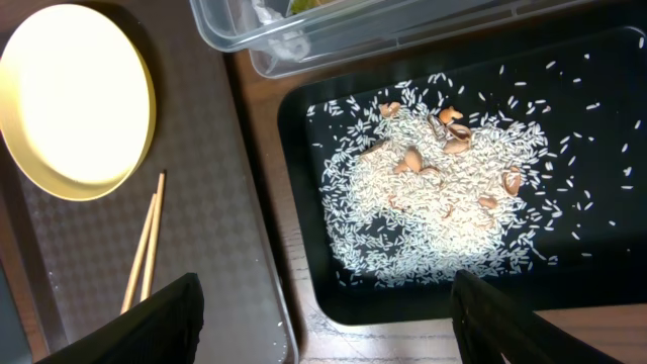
**Question:** To grab the black tray seen at [598, 279], do I steer left or right?
**Answer:** Confirmed: right.

**Question:** How far is the fingertip position from the yellow plate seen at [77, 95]? Report lengths in mm.
**Answer:** The gap is 364mm.

**Question:** Would the hand remain short of the black tray seen at [598, 279] following a 200mm forward move along its axis? Yes or no?
**Answer:** No

